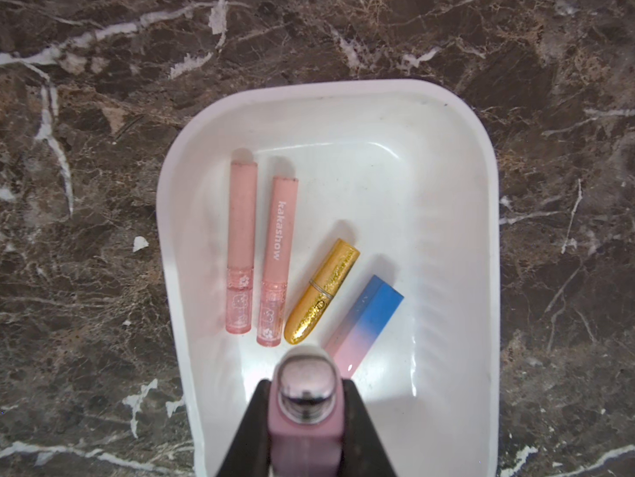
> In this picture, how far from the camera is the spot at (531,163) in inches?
~8.9 in.
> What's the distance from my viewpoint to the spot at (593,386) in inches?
~10.7 in.
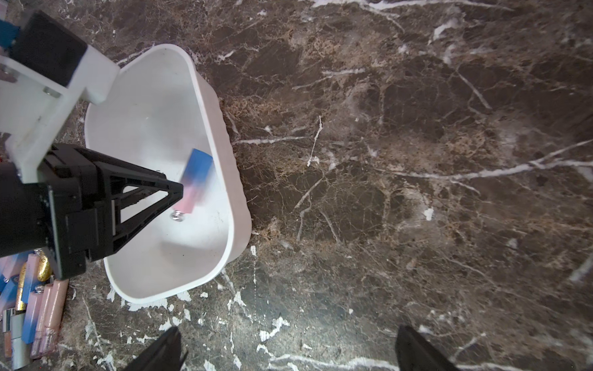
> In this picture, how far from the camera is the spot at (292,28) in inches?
~11.0 in.
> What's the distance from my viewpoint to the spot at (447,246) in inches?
~8.5 in.
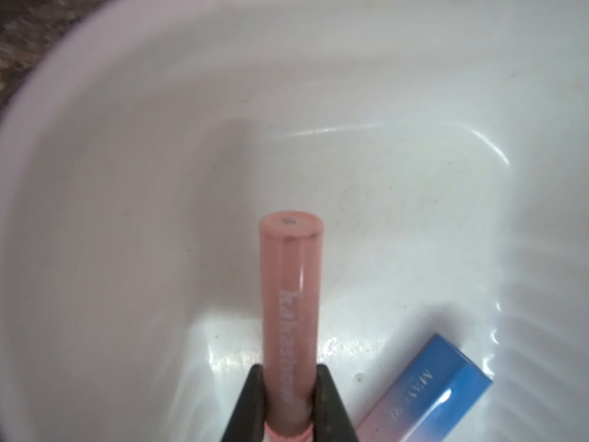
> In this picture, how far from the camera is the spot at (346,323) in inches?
~4.7 in.
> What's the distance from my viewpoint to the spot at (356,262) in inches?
~4.5 in.
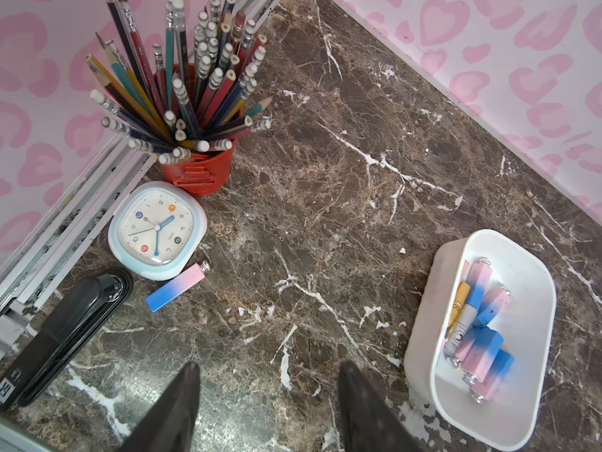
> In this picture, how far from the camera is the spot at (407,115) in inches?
~18.7 in.
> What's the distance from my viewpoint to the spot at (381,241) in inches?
~16.5 in.
